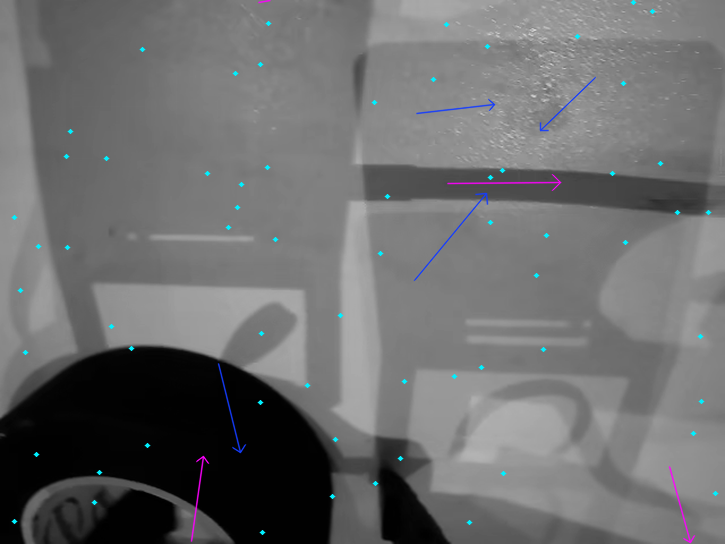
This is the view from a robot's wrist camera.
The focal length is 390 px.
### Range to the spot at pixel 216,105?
Approx. 2.6 inches.

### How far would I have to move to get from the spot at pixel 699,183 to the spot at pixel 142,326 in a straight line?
Approx. 4.2 inches.

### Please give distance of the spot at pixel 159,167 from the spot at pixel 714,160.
Approx. 3.6 inches.

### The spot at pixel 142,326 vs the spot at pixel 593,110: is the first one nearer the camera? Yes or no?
No.

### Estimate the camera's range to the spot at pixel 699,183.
Approx. 2.5 inches.

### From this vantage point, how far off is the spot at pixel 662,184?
Approx. 2.5 inches.

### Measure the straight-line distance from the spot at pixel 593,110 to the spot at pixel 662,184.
Approx. 0.7 inches.

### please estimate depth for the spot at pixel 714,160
Approx. 2.4 inches.

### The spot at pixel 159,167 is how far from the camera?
Approx. 2.7 inches.

